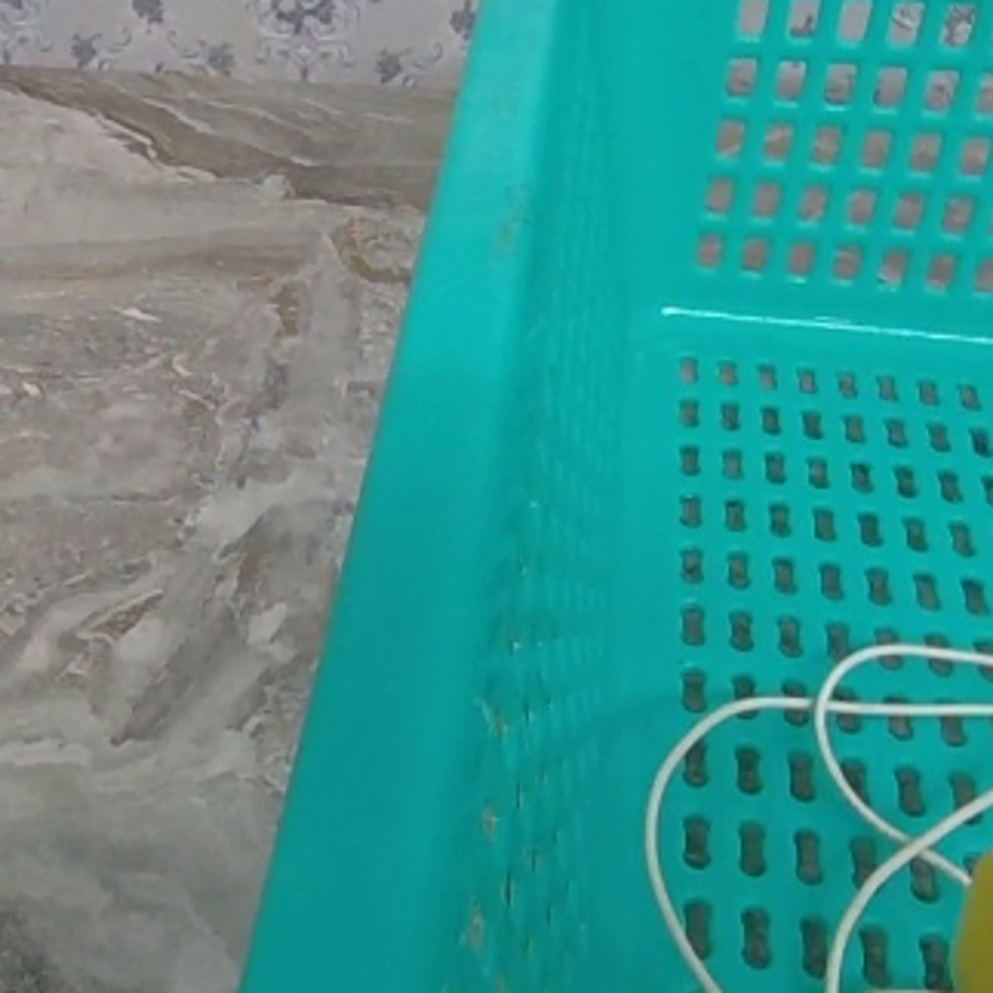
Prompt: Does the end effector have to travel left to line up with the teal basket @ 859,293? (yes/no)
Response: no

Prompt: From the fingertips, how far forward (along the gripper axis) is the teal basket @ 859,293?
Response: about 20.5 cm

